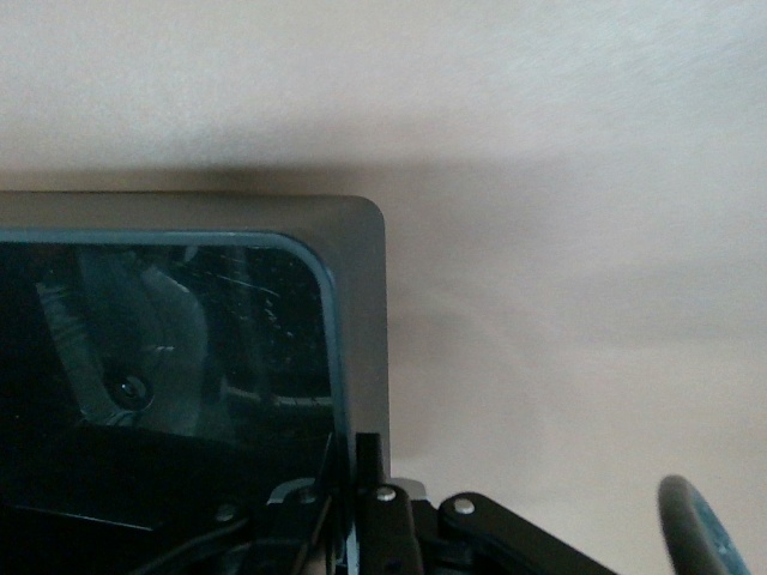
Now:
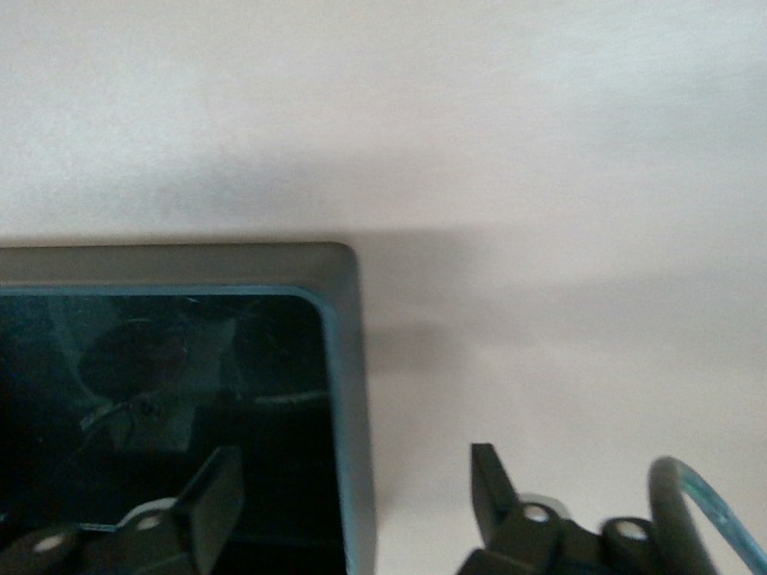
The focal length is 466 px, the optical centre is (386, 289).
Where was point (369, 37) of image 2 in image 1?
[168, 76]
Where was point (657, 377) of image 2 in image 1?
[483, 403]
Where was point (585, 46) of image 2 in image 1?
[374, 85]
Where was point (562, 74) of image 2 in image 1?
[356, 113]
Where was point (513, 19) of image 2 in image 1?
[302, 59]
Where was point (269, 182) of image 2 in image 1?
hidden
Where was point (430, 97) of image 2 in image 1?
[234, 135]
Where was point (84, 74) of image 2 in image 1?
out of view
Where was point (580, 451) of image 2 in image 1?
[421, 469]
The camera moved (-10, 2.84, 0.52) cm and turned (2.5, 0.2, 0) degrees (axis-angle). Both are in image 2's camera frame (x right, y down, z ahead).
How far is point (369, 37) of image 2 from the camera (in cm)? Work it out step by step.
Match in image 1: (168, 76)
Lens distortion: small
Without the rotation = (168, 76) rotated by (-2.5, -0.2, 0) degrees = (170, 100)
Parallax in x = 170 - 369 = -199 px
Pixels from centre = 170 - 386 = -216 px
Depth = (focal length * move right - pixels from centre * move ahead) / parallax = (466 * (-10) - (-216) * 0.52) / (-199) = (-4660 - (-112.32)) / (-199) = -4547.68 / (-199) = 22.9 cm
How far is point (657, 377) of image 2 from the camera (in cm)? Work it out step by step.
Match in image 1: (483, 403)
Lens distortion: small
Without the rotation = (483, 403) rotated by (-2.5, -0.2, 0) degrees = (482, 425)
Parallax in x = 482 - 657 = -175 px
Pixels from centre = 482 - 386 = 96 px
Depth = (focal length * move right - pixels from centre * move ahead) / parallax = (466 * (-10) - 96 * 0.52) / (-175) = (-4660 - 49.92) / (-175) = -4709.92 / (-175) = 26.9 cm
